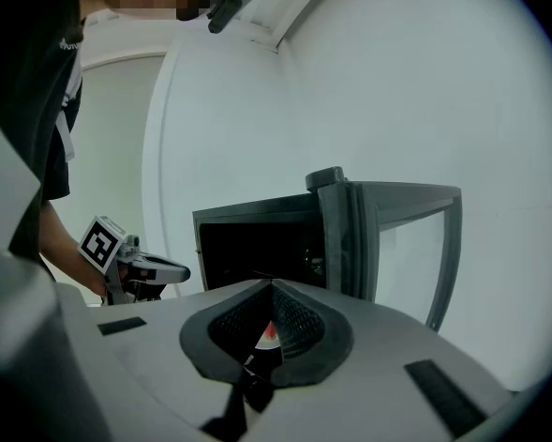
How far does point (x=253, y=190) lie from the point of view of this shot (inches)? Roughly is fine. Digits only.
33

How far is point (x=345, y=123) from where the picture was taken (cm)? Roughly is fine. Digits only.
66

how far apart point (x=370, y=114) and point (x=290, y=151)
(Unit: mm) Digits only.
560

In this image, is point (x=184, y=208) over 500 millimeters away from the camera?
yes

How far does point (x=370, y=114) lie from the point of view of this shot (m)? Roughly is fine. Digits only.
0.53

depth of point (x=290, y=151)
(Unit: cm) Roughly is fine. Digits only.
95

